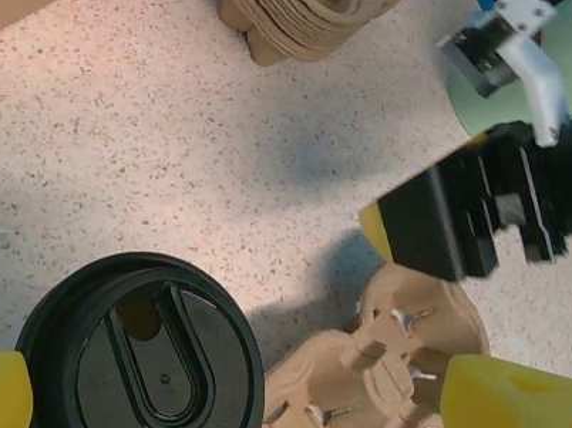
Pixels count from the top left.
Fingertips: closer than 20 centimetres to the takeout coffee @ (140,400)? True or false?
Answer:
true
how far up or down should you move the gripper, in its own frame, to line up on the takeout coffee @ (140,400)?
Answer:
6.2 centimetres down
